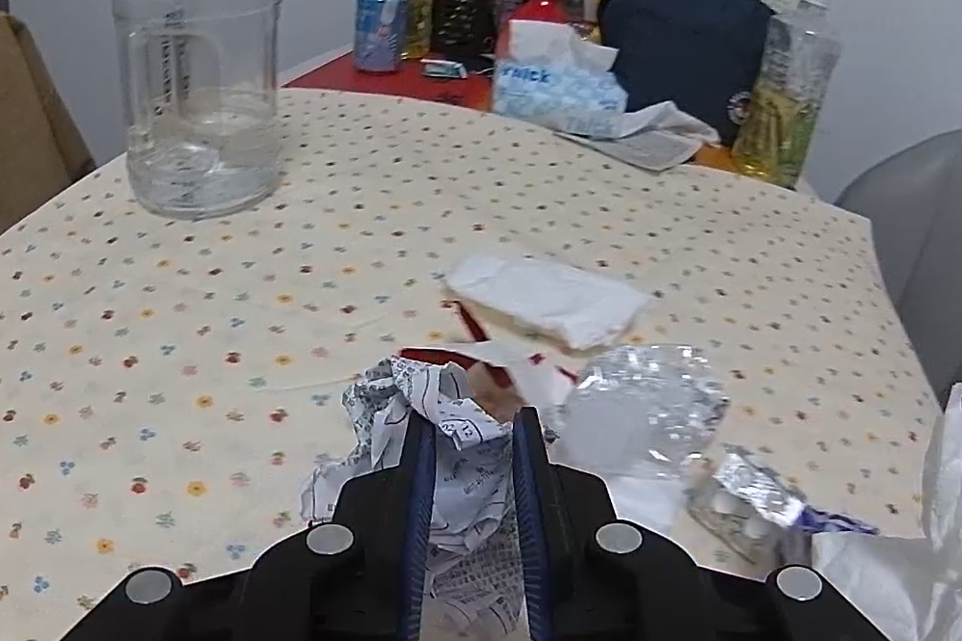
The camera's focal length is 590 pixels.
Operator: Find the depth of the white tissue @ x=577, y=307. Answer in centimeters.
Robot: 31.9 cm
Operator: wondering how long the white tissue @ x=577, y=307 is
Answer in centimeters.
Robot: 10.5 cm
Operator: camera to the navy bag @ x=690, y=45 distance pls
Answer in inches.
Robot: 24.7 in
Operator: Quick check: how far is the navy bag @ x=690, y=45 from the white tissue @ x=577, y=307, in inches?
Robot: 18.4 in
